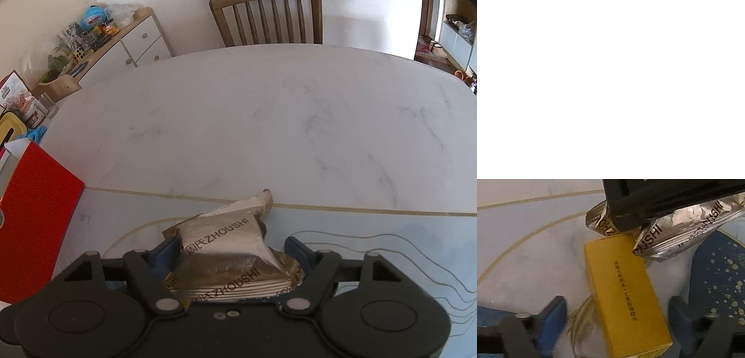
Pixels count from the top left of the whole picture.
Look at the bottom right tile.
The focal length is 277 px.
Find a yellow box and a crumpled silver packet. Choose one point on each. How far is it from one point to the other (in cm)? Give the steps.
Yellow box: pixel (628, 296), depth ≈ 14.2 cm
Crumpled silver packet: pixel (680, 230), depth ≈ 15.2 cm
Gap across the image ≈ 4.6 cm
Depth gap = 15.2 − 14.2 = 1.0 cm
Total distance = √(gap across the image² + depth gap²) = √(4.6² + 1.0²) = 4.7 cm
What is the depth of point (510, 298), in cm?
16.8
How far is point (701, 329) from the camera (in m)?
0.095
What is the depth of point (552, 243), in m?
0.194
